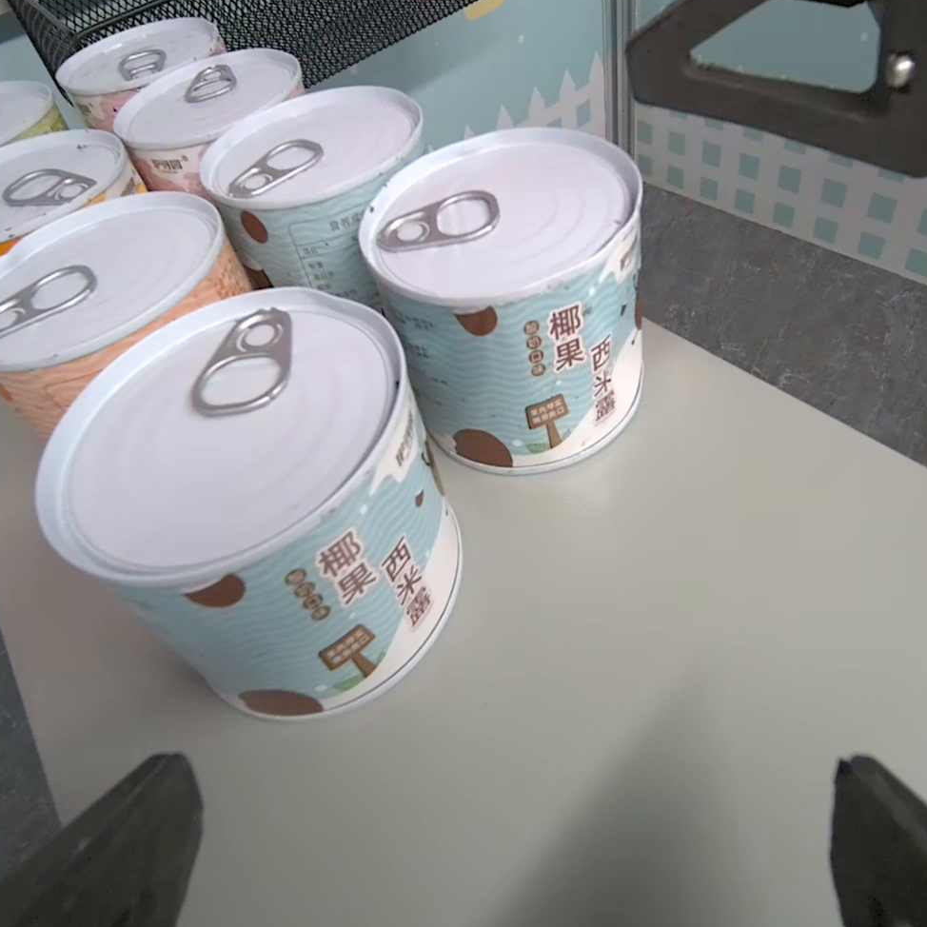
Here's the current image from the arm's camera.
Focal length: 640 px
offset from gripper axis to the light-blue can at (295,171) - 6.4 cm left, then 6.6 cm up.
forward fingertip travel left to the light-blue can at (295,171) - 15.4 cm.
